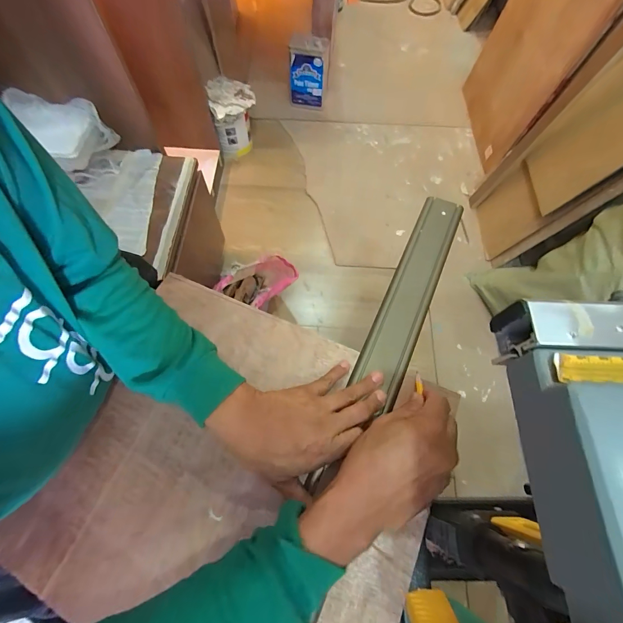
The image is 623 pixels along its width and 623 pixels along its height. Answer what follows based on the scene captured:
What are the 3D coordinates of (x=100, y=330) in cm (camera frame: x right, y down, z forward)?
(-20.5, 1.9, 31.3)

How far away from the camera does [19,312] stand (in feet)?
0.812

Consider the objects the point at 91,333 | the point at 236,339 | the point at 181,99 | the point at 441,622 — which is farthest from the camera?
the point at 181,99

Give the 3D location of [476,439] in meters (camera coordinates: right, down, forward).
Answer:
(0.524, 0.408, 1.025)

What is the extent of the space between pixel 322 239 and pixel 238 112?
21.33 inches

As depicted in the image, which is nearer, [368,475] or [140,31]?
[368,475]

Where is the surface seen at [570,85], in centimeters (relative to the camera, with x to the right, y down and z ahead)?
(77.0, -67.2, 95.8)

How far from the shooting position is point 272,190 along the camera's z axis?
4.177 ft

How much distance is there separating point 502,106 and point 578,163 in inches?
22.59

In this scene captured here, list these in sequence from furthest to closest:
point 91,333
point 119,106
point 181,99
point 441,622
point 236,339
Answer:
point 181,99 → point 119,106 → point 236,339 → point 91,333 → point 441,622

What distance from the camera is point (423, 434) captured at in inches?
11.16

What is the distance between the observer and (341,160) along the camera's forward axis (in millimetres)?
1354

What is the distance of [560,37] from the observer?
0.997m

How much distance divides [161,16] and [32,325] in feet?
3.581

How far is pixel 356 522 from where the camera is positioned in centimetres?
25.9

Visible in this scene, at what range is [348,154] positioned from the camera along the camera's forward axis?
136.3cm

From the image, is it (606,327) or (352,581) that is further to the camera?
(352,581)

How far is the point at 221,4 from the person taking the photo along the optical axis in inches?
48.08

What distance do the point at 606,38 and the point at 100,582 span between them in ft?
4.987

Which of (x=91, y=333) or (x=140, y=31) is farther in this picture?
(x=140, y=31)

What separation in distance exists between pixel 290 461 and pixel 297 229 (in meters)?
0.996

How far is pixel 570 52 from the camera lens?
38.37 inches

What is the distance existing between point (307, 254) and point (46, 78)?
0.773 m
